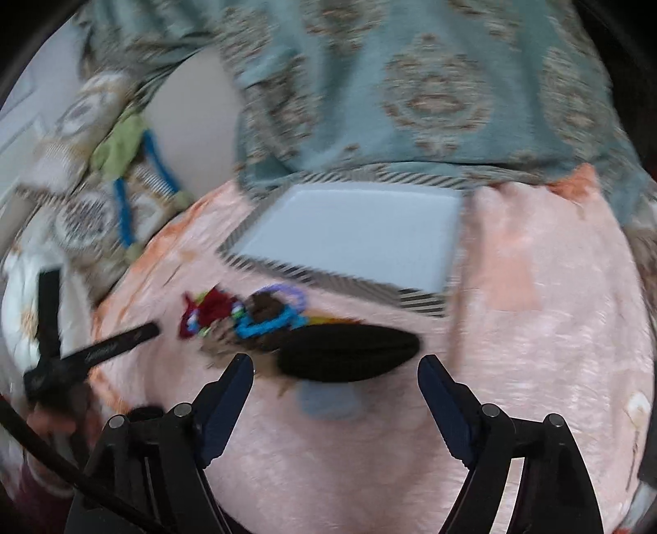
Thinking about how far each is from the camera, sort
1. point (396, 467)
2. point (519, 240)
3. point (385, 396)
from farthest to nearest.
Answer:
point (519, 240) → point (385, 396) → point (396, 467)

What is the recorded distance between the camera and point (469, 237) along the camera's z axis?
272 millimetres

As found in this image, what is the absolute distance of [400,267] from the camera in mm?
286

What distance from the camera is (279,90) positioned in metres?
0.405

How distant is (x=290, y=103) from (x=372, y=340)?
1.752ft

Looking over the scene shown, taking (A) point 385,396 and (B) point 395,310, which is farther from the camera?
(B) point 395,310

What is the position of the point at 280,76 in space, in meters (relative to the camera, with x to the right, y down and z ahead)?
(-0.105, -0.450, 0.380)

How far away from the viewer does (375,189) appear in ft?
1.318

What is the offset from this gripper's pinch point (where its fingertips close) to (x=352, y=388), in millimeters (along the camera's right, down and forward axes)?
(14, 31, 40)

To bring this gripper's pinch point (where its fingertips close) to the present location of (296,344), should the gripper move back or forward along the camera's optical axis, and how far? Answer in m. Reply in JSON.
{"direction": "forward", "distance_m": 0.044}

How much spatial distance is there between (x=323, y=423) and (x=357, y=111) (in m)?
0.498

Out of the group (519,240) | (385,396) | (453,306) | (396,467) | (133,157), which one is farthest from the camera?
(133,157)

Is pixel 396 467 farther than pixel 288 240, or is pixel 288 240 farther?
pixel 288 240

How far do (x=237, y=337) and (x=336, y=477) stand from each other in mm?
172

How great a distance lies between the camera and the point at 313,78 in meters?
0.358

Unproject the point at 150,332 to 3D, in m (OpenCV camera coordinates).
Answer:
(-0.194, 0.043, 0.220)

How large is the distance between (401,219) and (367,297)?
14.9cm

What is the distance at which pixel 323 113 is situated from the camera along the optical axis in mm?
410

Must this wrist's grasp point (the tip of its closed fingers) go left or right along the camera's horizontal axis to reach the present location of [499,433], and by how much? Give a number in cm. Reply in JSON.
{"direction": "right", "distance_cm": 5.1}

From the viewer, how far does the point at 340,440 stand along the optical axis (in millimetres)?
175

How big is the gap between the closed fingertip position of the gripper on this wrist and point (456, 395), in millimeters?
68

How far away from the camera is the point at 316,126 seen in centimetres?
43.8

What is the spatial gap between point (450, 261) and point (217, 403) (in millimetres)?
274

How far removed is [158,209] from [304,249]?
0.687 meters

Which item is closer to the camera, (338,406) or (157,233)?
(338,406)

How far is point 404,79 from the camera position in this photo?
12.81 inches

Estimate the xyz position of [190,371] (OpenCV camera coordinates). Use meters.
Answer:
(-0.170, 0.096, 0.261)
